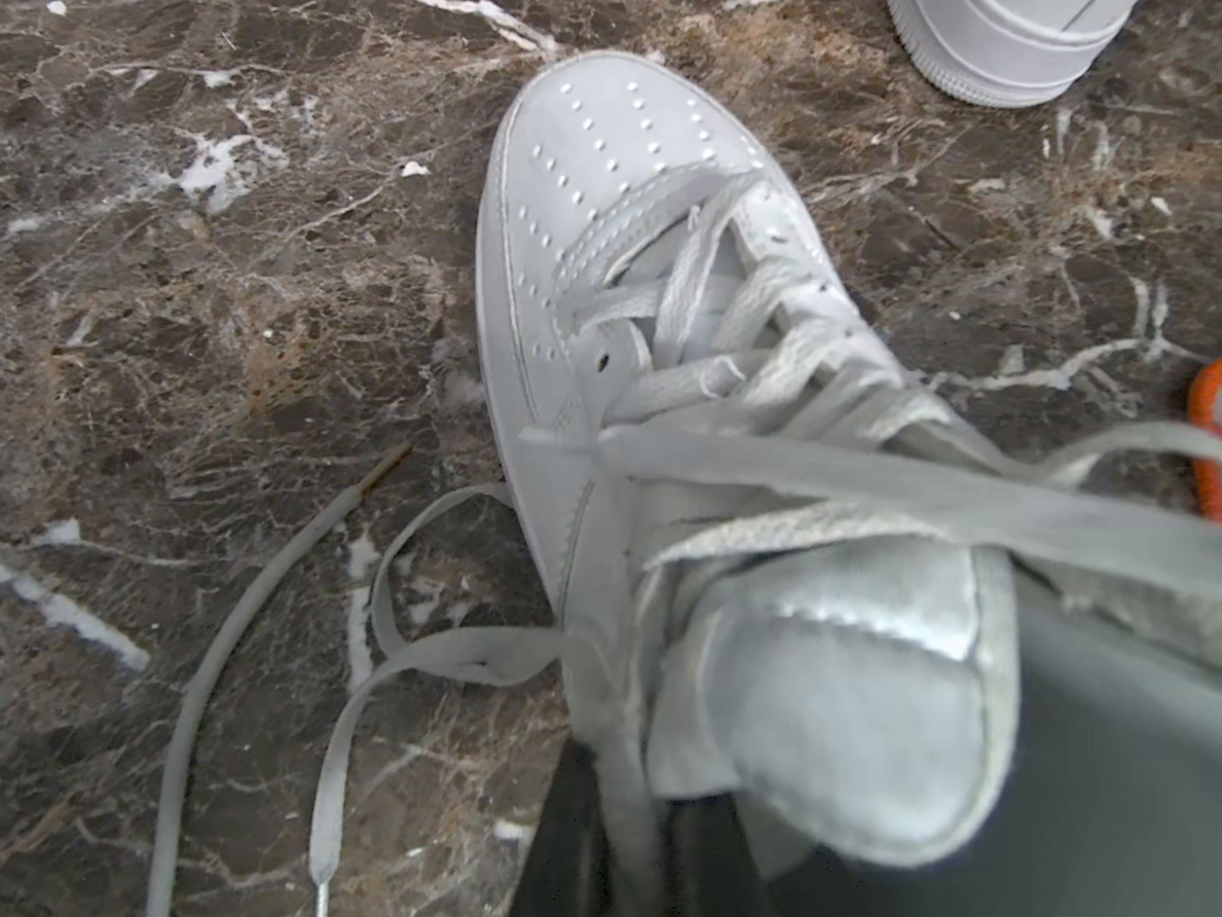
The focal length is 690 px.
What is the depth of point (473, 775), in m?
0.181
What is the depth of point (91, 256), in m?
0.213
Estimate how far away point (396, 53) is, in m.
0.252
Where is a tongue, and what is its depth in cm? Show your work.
Position in the image: (835, 702)
Opposite edges: (676, 642), (1013, 730)
Size in pixels = √((1013 - 676)² + (730 - 642)²) = 348 px
Real size ≈ 3.7 cm
Distance = focal length · real size / size in pixels = 690 · 3.7 / 348 = 7.3 cm
